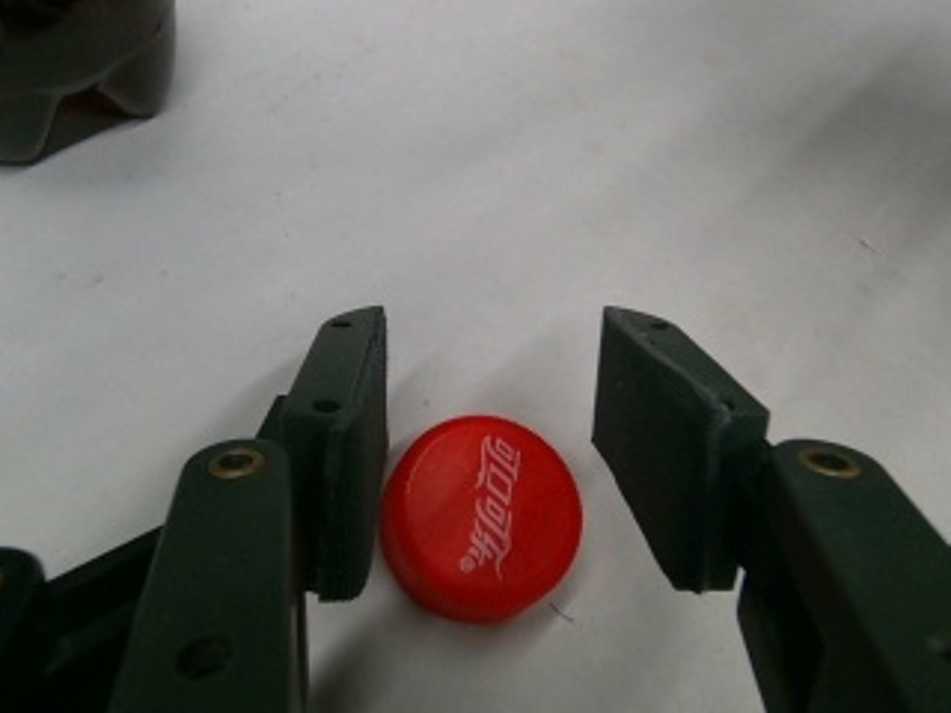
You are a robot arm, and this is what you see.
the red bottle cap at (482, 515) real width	1.2 inches.
